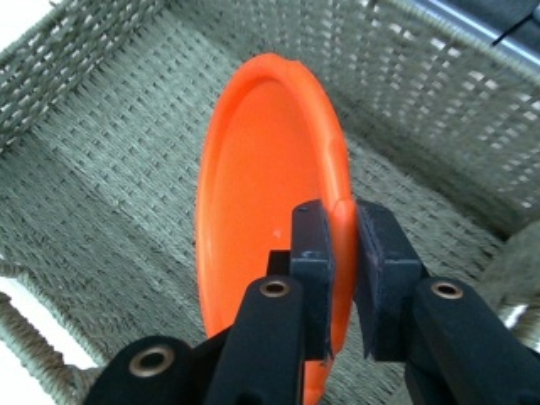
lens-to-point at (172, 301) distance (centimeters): 28.5
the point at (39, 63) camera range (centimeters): 31.1
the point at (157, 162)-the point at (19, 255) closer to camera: point at (19, 255)
